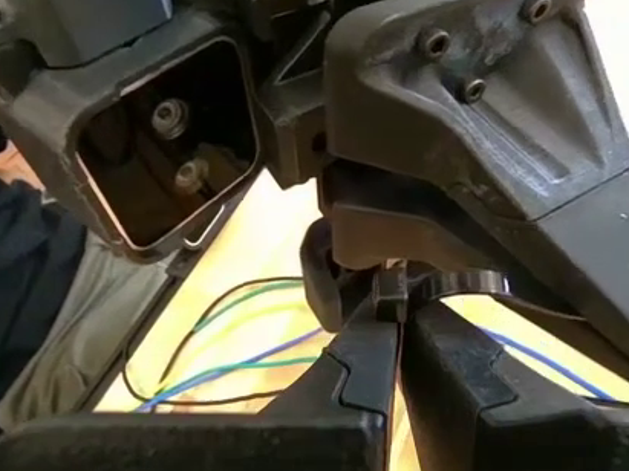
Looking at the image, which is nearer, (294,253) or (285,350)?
(285,350)

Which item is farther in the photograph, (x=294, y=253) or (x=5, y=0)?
(x=294, y=253)

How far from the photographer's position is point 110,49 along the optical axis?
3.98 inches

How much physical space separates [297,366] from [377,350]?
0.676ft

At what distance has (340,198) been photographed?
11.6 cm

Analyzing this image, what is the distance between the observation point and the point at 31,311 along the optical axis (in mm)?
592

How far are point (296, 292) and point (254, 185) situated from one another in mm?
131

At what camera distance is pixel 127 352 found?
354mm

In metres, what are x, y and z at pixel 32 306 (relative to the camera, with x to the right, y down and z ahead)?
(-0.315, 0.080, 0.592)

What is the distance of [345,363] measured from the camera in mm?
69

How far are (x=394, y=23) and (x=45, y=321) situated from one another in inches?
24.53

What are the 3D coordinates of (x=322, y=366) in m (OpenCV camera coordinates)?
(0.001, 0.018, 0.069)

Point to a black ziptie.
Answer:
(466, 283)

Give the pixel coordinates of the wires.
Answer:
(233, 366)

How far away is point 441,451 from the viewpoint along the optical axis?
72 mm

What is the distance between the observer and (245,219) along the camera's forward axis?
382 millimetres

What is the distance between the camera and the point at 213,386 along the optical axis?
293 millimetres

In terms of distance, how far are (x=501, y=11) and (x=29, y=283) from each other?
0.631 metres

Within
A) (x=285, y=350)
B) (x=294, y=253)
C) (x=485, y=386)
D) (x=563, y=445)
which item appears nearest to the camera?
(x=563, y=445)
